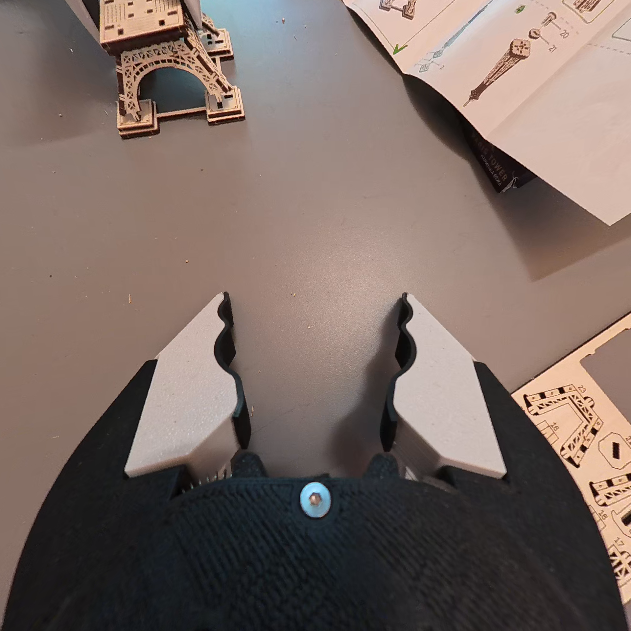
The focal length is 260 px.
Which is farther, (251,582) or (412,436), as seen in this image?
(412,436)

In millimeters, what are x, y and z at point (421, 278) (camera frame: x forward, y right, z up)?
(156, 63, 22)

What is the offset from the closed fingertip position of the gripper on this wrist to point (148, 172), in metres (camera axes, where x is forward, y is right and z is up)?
(0.020, -0.109, 0.079)

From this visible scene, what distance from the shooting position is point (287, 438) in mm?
134

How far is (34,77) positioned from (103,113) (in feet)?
0.213

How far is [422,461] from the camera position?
2.58 inches

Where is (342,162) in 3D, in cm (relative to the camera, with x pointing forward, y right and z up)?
(17.6, 1.8, 10.2)

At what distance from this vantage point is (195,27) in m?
0.161

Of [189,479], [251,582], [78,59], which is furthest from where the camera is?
[78,59]

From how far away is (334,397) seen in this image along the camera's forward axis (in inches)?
5.46

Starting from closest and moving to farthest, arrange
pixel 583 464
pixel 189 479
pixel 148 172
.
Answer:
1. pixel 189 479
2. pixel 583 464
3. pixel 148 172

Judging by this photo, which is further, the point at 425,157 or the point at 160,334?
the point at 425,157

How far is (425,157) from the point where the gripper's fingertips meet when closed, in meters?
0.119

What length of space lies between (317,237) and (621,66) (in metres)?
0.164

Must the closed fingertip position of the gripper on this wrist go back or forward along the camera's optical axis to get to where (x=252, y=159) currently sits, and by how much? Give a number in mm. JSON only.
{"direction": "forward", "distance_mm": 24}

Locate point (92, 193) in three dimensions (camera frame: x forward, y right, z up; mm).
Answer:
(169, -142, 78)

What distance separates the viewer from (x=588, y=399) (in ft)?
0.448

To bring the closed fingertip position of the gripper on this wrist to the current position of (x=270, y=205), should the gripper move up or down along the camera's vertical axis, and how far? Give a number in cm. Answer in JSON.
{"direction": "up", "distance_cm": 5.5}

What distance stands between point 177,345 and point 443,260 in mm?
148

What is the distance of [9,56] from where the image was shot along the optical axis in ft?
0.648

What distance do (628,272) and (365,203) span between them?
16.0 cm

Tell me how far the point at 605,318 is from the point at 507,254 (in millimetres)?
62

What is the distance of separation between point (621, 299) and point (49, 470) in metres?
0.317

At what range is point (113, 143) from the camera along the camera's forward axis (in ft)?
0.586

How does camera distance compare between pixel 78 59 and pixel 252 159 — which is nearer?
pixel 252 159

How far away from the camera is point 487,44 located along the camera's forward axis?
15.7cm

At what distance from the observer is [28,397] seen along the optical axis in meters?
0.138
